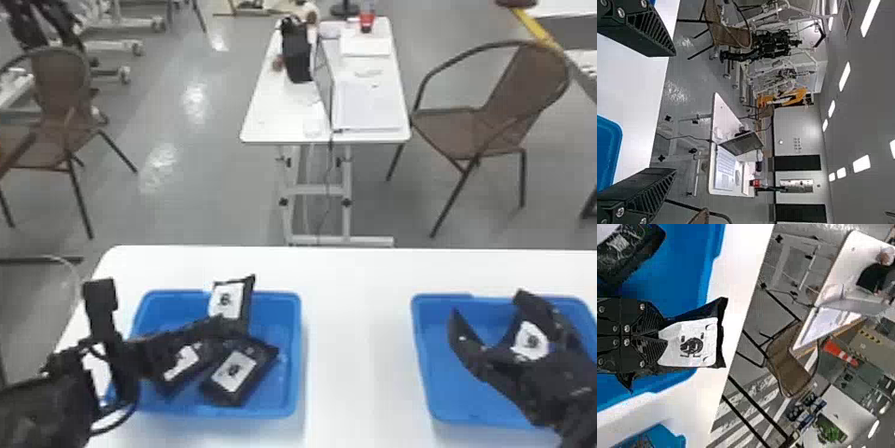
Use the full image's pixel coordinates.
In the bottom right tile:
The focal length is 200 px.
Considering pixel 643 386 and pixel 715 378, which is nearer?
pixel 643 386

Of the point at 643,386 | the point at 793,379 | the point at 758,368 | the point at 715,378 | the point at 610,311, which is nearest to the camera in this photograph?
the point at 610,311

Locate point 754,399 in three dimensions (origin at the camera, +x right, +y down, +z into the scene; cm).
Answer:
(14.9, 111.2, 358.6)

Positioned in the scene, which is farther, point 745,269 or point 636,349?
point 745,269

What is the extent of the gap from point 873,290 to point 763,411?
1.344m

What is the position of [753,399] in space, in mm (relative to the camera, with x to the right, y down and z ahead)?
(131, 1104, 3557)

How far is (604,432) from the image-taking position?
376mm

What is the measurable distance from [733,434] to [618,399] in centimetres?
406.7

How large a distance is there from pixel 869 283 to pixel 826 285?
1.416 ft

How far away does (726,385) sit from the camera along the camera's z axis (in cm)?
246.5

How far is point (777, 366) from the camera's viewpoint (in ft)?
6.228

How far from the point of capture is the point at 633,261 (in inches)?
8.77

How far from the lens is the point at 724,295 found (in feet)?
1.322

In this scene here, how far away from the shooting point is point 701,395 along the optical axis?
56.3 centimetres

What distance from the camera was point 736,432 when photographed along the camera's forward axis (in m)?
3.951

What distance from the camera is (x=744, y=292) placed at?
0.440 metres

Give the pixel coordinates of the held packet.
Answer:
[690, 343]

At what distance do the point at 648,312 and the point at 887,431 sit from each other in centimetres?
866.9
